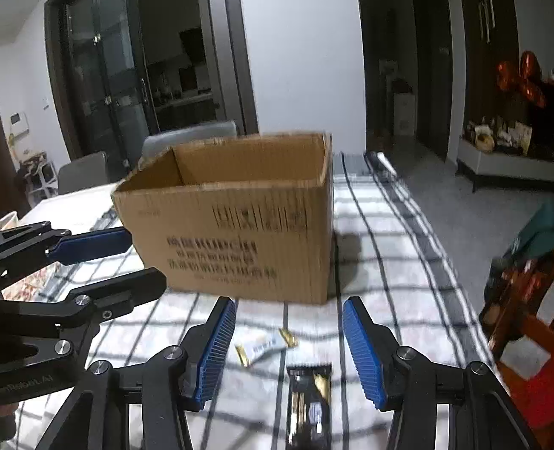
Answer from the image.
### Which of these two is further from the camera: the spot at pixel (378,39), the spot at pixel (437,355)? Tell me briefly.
My answer is the spot at pixel (378,39).

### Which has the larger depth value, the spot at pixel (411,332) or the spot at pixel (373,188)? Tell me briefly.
The spot at pixel (373,188), I'd say.

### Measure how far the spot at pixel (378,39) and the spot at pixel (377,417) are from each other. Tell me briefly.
Approximately 149.7 in.

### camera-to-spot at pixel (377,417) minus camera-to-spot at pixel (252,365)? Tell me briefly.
Roughly -2.5 in.

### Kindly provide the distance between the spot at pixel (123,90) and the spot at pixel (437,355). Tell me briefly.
The distance is about 77.6 in.

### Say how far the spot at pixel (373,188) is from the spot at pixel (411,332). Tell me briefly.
Close to 12.6 in.

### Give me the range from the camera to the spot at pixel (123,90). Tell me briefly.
It's roughly 54.2 in from the lens.

